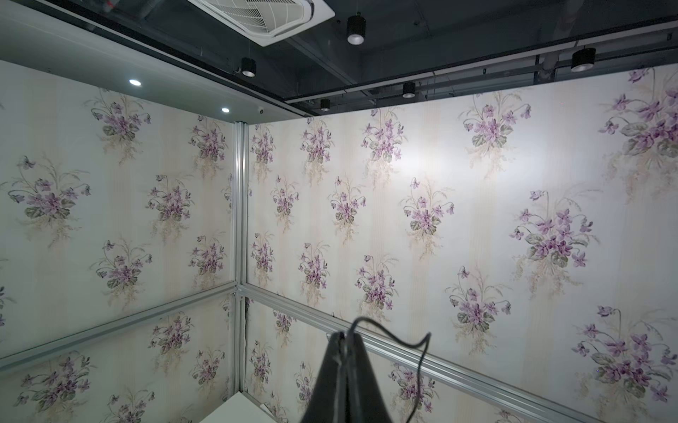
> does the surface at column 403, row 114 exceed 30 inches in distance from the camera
No.
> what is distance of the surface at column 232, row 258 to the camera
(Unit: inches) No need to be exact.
34 inches.
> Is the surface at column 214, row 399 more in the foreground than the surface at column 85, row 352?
No.
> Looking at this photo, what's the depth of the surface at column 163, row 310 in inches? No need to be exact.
27 inches.
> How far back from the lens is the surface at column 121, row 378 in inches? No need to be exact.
25 inches.
